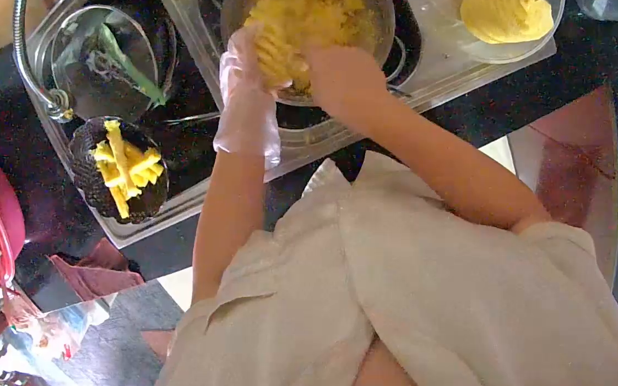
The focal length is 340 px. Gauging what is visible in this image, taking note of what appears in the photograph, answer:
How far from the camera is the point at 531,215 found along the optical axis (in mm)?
317

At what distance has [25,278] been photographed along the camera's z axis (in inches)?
27.96

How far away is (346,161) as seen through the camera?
0.489 meters

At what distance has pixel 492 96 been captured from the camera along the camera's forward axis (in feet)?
1.435

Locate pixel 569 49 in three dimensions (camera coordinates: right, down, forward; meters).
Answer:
(0.415, -0.215, 0.383)

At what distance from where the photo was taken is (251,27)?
1.253ft

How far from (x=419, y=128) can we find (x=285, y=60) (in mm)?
189

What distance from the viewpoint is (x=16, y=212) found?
625mm

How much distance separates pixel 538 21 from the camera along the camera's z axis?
0.870 feet

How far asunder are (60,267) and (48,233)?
0.333 ft

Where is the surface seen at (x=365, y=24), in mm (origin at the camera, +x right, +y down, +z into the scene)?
(94, -277, 508)

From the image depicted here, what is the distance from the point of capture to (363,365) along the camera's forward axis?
0.201 meters

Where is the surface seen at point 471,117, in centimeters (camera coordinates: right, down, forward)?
(24.2, -10.9, 45.4)

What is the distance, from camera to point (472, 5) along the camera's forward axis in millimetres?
338
